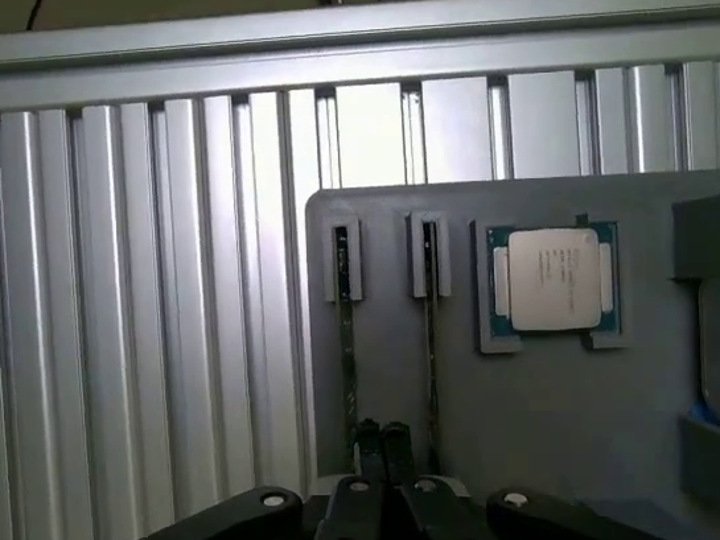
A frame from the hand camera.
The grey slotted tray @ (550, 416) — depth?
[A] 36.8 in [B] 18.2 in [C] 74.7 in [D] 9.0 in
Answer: D
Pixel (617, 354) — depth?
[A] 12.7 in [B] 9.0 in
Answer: B
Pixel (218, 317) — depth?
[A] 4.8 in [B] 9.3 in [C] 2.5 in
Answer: B
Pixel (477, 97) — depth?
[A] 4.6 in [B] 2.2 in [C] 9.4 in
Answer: C
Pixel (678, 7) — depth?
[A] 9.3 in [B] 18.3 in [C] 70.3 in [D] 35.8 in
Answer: A
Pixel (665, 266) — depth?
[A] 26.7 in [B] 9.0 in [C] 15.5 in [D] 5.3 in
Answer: B
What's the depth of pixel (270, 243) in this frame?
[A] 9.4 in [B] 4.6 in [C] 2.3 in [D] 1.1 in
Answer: A
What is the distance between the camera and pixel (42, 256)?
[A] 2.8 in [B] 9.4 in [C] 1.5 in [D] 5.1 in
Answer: B
